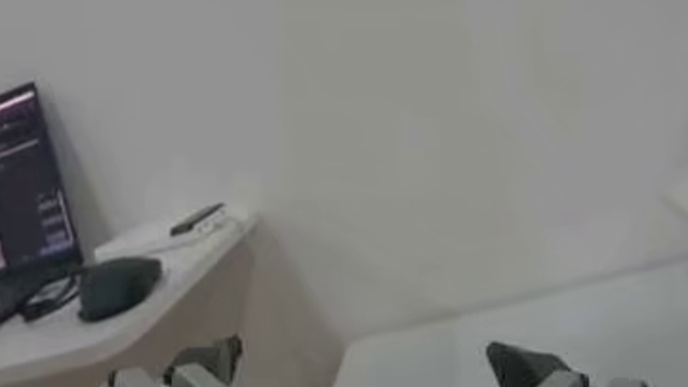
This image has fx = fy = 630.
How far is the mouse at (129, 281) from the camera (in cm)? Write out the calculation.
Physical size ≈ 7.5 cm
Opposite edges: (80, 298), (160, 271)
Size in pixels = √((160 - 80)² + (298 - 271)²) = 84 px
Distance from the camera = focal length × physical size / size in pixels = 630 × 7.5 / 84 = 56.2 cm
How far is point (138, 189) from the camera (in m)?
0.847
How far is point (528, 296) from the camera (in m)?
0.766
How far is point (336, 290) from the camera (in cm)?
82.2
